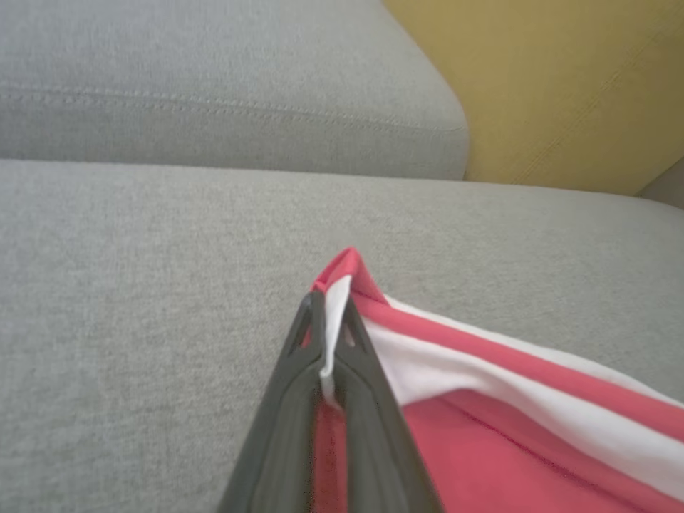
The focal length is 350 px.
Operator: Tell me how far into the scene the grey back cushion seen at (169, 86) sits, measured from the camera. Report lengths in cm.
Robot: 26
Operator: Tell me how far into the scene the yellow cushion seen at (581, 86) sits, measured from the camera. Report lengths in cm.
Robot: 38
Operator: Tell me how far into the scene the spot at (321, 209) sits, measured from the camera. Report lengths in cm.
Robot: 18
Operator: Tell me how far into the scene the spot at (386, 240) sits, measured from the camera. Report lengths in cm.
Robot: 18
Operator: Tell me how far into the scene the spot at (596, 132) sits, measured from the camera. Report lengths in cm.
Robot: 40
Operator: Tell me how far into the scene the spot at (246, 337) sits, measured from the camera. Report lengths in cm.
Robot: 12
